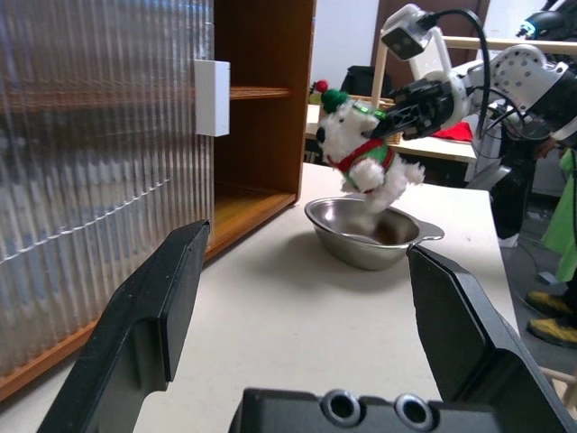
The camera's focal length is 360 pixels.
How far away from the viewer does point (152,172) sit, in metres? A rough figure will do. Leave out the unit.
0.26
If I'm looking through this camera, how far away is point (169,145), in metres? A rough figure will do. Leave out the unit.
0.27
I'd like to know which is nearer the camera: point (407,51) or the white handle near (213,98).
white handle near (213,98)
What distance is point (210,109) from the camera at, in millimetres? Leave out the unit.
275
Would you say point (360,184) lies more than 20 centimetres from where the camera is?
yes
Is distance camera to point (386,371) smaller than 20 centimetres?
no
